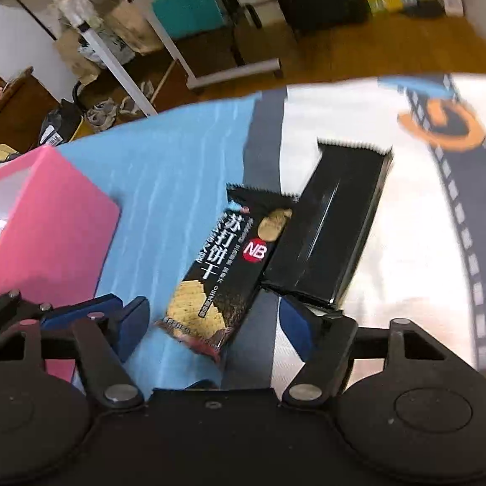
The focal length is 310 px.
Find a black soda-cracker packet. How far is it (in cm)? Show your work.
Location: (228, 269)
Edges: (187, 347), (267, 190)
Span in pixels = sqrt((267 - 187)^2 + (347 - 190)^2) = 176 px
Physical span: about 12.2 cm
Depth = focal length * physical span / span in pixels = 310 * 12.2 / 176 = 21.5 cm
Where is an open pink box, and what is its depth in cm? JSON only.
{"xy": [27, 227], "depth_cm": 21.2}
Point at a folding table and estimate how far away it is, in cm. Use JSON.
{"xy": [119, 72], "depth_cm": 74.8}
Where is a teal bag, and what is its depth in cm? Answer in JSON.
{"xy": [186, 5], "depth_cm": 96.8}
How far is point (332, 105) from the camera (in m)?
0.251
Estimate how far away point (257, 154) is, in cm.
25.5
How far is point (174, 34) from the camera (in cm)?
103.3
